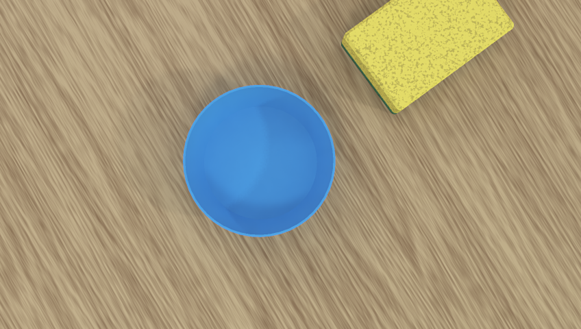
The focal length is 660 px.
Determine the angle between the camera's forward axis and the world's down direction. 3 degrees.
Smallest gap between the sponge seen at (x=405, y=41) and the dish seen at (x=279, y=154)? 5 cm.
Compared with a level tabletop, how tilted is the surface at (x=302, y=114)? 71 degrees.
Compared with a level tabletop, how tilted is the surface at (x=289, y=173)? 0 degrees.
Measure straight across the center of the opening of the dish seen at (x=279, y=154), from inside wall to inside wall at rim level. 10 cm.
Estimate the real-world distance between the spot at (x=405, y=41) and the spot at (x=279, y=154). 12 cm.
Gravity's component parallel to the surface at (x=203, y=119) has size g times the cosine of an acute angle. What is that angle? 17 degrees.
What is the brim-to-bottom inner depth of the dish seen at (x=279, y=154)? 3 cm.
